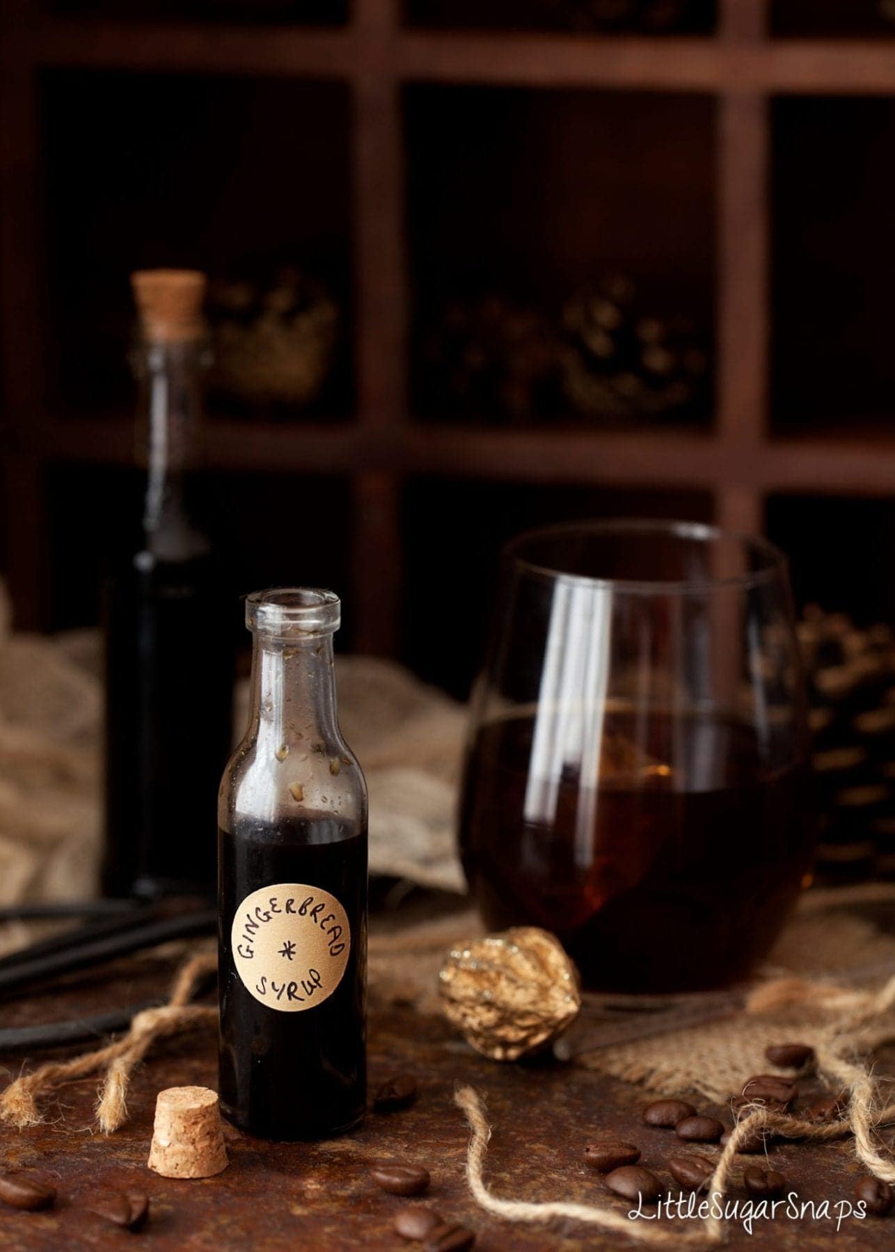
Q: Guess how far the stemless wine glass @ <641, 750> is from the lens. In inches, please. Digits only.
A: 26.3
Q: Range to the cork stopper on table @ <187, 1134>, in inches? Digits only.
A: 23.4
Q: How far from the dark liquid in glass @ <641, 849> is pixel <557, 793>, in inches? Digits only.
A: 1.0
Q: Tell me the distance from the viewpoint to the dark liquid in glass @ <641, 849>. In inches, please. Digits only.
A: 25.9
